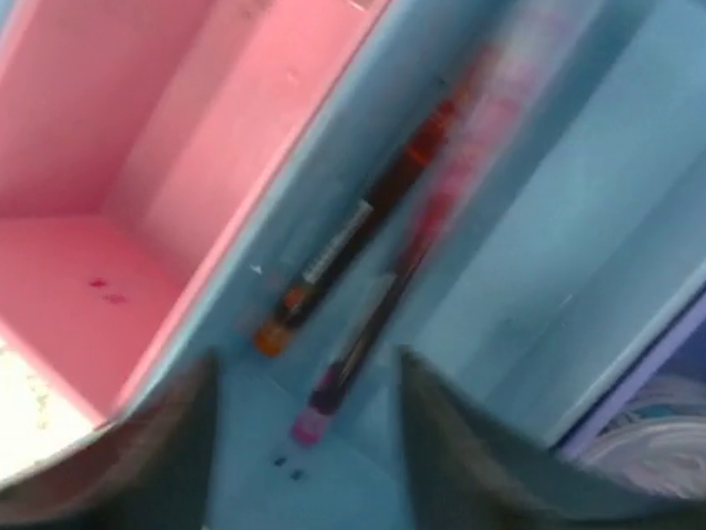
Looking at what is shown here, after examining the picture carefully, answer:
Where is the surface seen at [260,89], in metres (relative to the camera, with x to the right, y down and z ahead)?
(-0.029, -0.055, 0.204)

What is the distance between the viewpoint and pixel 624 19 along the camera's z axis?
0.175 meters

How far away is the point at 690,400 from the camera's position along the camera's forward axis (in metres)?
0.149

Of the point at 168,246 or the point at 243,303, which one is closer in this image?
the point at 243,303

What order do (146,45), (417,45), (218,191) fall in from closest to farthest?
(417,45) → (146,45) → (218,191)

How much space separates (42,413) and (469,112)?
0.193 metres

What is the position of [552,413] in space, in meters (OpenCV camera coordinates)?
(0.039, 0.029, 0.129)

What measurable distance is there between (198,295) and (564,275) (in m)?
0.104

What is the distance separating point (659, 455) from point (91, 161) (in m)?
0.176

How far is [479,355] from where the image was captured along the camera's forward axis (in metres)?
0.196

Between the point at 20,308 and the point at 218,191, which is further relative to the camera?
the point at 218,191

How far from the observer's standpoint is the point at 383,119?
0.161 metres

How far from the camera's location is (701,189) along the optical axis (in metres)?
0.149

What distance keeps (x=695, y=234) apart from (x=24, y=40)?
152mm

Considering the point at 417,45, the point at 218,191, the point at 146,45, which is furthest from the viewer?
the point at 218,191

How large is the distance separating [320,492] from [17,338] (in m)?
0.088

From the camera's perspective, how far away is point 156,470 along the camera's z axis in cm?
8.6

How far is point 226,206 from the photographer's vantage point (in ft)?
0.696

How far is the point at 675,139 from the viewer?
0.574 ft

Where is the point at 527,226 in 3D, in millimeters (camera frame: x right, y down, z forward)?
(49, -11, 188)

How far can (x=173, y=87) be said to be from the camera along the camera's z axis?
0.693 ft

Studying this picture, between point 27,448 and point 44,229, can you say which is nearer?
point 44,229

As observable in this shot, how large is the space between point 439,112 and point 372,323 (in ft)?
0.212
